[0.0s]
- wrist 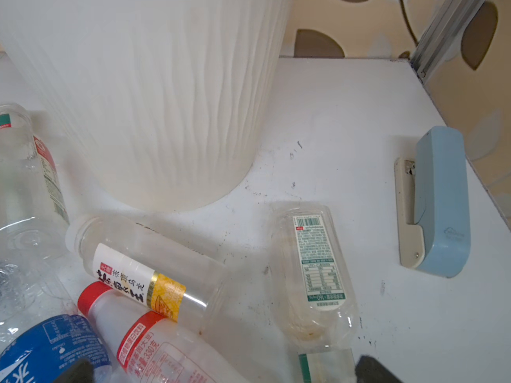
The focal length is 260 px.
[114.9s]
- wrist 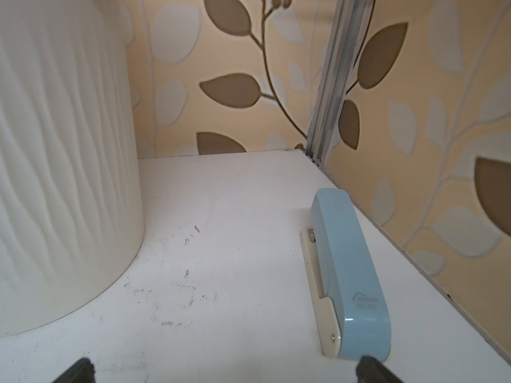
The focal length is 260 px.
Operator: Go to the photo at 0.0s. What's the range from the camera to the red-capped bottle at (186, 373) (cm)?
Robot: 17.6 centimetres.
